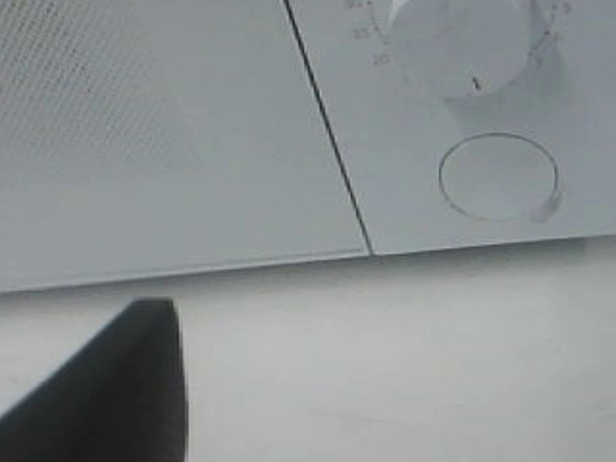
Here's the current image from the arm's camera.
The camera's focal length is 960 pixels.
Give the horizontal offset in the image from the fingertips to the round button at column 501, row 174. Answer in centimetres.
Close to 3.4 cm to the right.
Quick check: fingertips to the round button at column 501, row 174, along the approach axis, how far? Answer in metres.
0.159 m from the fingertips.
